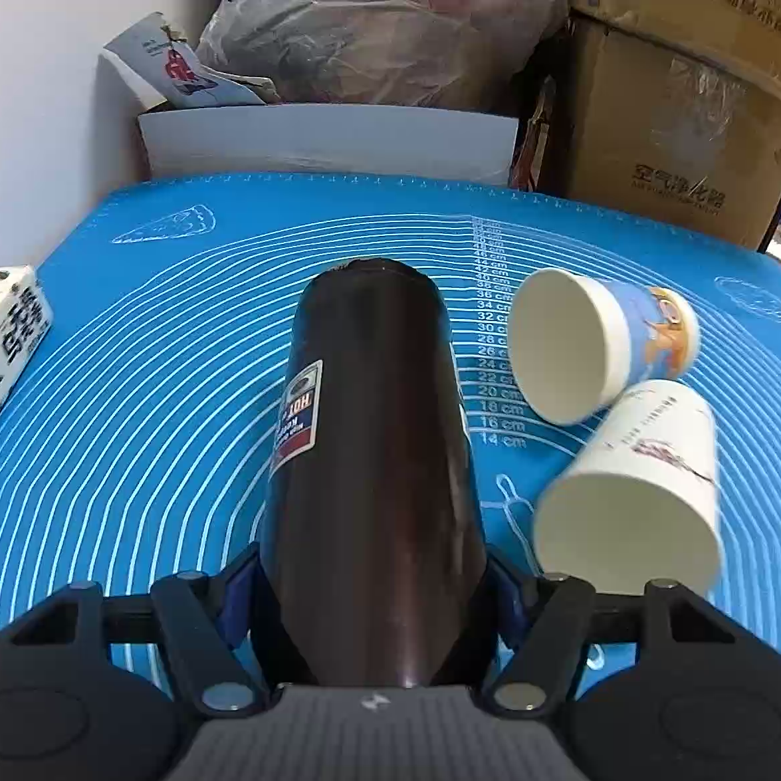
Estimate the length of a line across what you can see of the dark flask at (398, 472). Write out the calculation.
Physical span ≈ 5.5 cm
Edge pixels: (270, 481), (472, 467)
Apparent span = √((472 - 270)² + (481 - 467)²) = 202 px
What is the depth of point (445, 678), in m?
0.092
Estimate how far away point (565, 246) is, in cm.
33.6
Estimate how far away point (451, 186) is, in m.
0.389
